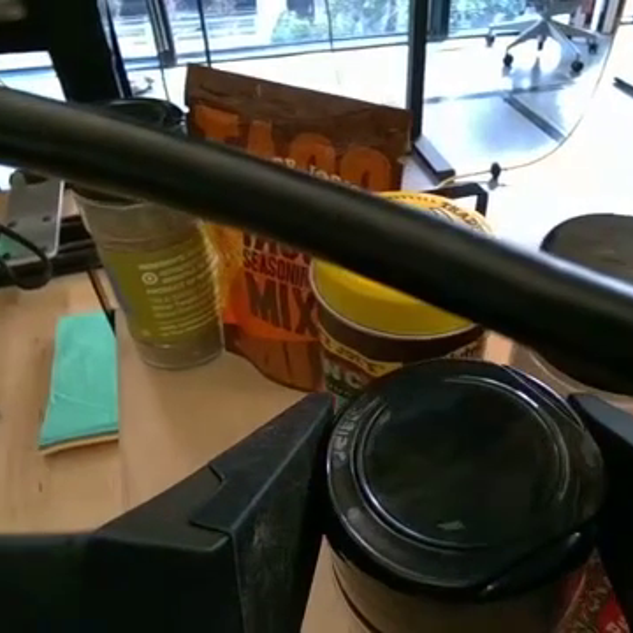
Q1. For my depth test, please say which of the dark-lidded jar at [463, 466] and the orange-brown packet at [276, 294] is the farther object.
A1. the orange-brown packet

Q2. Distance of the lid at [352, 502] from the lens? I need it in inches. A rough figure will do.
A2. approx. 3 inches

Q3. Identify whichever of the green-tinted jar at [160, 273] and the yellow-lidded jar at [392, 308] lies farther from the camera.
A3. the green-tinted jar

